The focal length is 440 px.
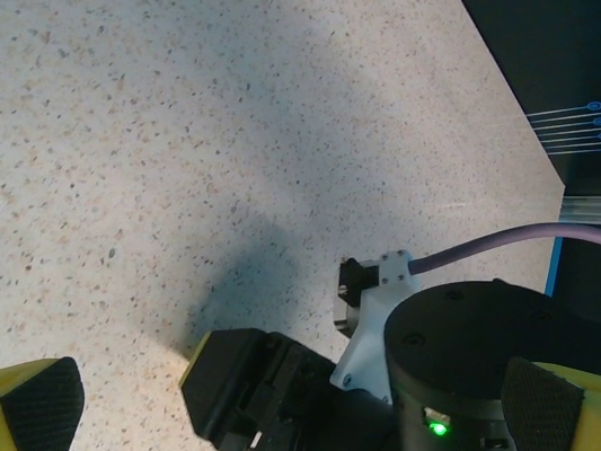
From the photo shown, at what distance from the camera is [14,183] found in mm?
204

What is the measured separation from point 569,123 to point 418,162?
1.106 feet

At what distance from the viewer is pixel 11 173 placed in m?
0.20

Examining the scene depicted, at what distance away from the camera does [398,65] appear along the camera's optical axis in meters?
0.42

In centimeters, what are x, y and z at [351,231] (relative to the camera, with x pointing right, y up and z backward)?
(4.4, -0.5, -38.2)

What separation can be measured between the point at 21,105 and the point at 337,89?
0.766 feet

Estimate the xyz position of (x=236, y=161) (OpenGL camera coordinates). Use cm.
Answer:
(-4.3, 4.3, -29.4)

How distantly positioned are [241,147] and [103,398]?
0.17 metres

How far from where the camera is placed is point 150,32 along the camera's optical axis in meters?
0.25

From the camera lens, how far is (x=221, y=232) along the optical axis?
11.36 inches

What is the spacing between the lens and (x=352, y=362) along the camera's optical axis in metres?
0.22

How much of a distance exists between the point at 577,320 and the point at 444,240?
379 millimetres

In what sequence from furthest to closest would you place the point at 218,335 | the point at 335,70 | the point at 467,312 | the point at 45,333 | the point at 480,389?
the point at 335,70 > the point at 218,335 > the point at 45,333 > the point at 467,312 > the point at 480,389

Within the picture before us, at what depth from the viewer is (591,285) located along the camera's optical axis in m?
0.78

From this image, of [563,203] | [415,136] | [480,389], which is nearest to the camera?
[480,389]

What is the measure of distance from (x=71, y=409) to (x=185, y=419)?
20.6 centimetres

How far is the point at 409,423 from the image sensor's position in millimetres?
129

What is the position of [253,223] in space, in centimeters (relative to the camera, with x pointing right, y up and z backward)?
(-3.3, 0.1, -30.6)

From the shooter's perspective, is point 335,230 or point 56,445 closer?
point 56,445

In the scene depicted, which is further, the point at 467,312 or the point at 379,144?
the point at 379,144

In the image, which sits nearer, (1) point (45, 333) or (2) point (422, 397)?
(2) point (422, 397)

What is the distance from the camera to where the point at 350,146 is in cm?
37.5

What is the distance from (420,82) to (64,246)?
36.8cm
